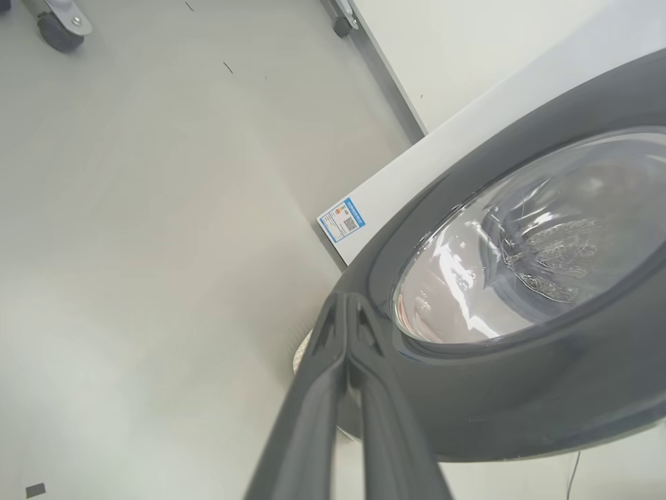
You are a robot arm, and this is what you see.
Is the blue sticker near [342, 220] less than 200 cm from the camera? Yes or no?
yes

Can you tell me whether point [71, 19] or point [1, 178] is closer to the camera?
point [1, 178]

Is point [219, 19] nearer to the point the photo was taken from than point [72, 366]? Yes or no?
no

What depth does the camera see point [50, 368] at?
40.5 cm

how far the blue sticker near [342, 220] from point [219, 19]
50.4 cm

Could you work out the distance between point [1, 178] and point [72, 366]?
25.0 cm

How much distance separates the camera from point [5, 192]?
41.1 cm

